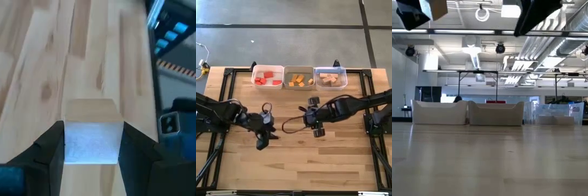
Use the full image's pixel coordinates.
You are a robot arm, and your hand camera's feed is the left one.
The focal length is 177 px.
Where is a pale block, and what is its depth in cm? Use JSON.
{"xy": [92, 132], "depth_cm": 9.2}
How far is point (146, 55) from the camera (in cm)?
45.6
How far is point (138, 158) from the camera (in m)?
0.071
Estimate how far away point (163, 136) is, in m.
0.360
